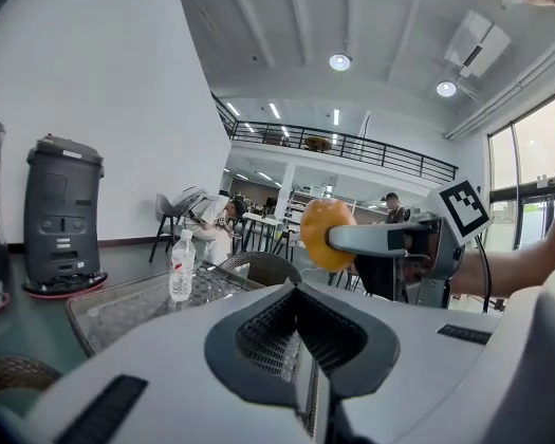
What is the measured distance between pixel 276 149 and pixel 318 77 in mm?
2931

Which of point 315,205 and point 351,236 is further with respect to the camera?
point 315,205

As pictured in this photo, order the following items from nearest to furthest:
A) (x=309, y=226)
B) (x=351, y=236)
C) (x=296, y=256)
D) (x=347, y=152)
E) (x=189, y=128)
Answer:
(x=351, y=236) → (x=309, y=226) → (x=189, y=128) → (x=296, y=256) → (x=347, y=152)

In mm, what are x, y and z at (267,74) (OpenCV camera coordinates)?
(-457, -5207, 4334)

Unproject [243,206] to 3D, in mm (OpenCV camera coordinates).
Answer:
(-400, -178, 1864)

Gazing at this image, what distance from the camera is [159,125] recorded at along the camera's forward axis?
153.4 centimetres

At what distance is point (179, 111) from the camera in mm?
1679

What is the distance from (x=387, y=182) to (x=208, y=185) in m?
4.220

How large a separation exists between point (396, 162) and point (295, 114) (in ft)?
14.992

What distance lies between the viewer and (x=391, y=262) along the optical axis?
0.154 meters

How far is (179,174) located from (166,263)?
1.264 meters

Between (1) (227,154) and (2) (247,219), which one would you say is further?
(1) (227,154)

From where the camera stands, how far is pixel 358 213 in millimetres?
6340

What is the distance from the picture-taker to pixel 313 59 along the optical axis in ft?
11.850

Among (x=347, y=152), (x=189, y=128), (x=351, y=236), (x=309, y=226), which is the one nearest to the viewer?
(x=351, y=236)

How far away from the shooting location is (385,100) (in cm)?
337.0

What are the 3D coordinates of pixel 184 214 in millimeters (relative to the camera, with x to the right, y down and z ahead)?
(-1021, -73, 1641)

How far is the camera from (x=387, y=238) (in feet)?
0.446

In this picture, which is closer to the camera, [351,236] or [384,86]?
[351,236]

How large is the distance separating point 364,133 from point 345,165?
76.53 inches

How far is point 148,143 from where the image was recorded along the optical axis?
4.995ft

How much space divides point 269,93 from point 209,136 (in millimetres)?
3817

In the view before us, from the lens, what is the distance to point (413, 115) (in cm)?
314.6
